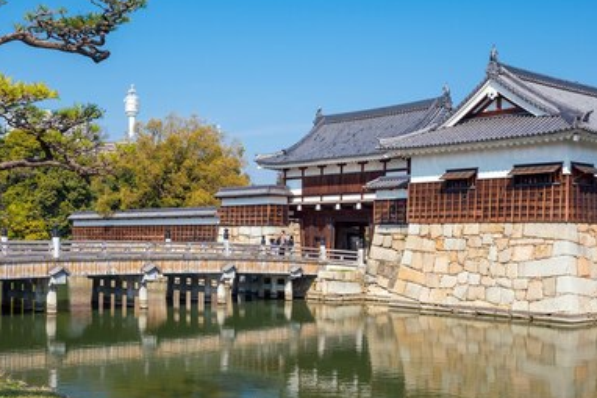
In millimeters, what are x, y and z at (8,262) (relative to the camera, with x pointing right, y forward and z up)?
(-10087, 26163, -2229)

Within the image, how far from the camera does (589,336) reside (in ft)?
79.8

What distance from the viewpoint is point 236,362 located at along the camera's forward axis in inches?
802

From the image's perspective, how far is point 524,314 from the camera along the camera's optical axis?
89.7 ft

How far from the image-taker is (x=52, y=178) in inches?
2041

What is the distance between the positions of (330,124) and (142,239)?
14211 millimetres

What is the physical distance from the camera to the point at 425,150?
3179 centimetres

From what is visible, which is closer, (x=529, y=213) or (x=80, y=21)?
(x=80, y=21)

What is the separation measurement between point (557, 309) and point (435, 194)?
753 centimetres

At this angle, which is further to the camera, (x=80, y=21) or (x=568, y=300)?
(x=568, y=300)

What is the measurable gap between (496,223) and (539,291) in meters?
3.21

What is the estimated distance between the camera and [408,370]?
1921 centimetres

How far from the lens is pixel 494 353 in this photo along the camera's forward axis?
21.5 metres

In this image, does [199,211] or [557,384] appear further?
[199,211]

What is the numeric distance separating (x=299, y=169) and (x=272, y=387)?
1009 inches

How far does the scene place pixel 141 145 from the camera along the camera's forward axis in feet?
180

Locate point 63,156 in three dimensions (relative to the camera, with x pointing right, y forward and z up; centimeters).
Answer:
(-347, 1107, 62)

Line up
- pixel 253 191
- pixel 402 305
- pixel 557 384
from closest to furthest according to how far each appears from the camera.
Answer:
pixel 557 384
pixel 402 305
pixel 253 191

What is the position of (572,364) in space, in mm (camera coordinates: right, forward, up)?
(7239, 19830, -4371)

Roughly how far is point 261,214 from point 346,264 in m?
7.65

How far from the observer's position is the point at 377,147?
124 ft

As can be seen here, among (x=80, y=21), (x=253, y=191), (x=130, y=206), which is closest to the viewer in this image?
(x=80, y=21)

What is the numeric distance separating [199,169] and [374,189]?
817 inches
